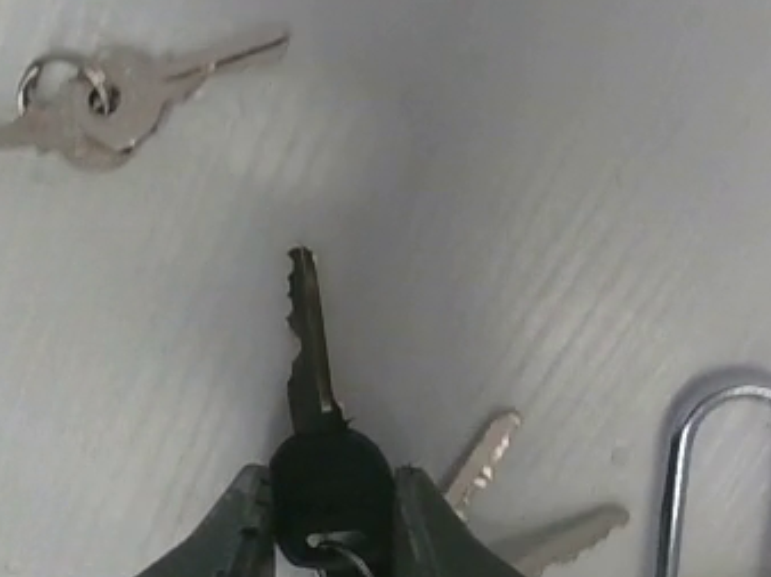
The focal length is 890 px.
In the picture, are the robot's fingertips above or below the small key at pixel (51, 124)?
below
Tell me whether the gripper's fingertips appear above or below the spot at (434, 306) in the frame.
below
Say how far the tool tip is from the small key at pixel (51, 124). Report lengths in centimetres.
7.4 cm
